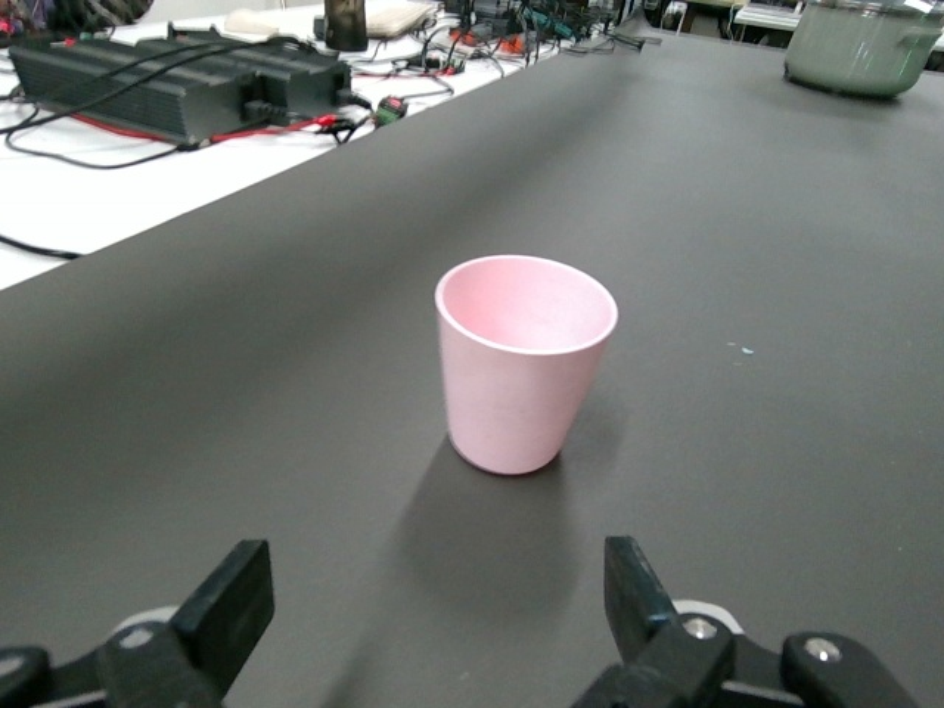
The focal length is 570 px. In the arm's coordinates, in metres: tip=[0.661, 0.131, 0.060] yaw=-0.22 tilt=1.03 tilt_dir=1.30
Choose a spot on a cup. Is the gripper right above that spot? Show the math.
Cup: at (525, 320)
Spot straight below the gripper: (437, 668)
Offset right in the picture ≈ 0.036 m
Offset up in the picture ≈ 0.141 m
Picture right, in the arm's axes = (cos(yaw), sin(yaw)) = (cos(-0.22), sin(-0.22)) = (0.976, -0.218)
Picture up, in the arm's axes = (-sin(yaw), cos(yaw)) = (0.218, 0.976)
Move = offset right × picture right + offset up × picture up = 0.036 × (0.976, -0.218) + 0.141 × (0.218, 0.976) = (0.066, 0.130) m
New position = tip + move = (0.661, 0.131) + (0.066, 0.130) = (0.727, 0.261) m
Distance to move = √(0.066² + 0.130²) = 0.146 m
Lined up (within 0.02 m)? 0.146 ≥ 0.02, so no
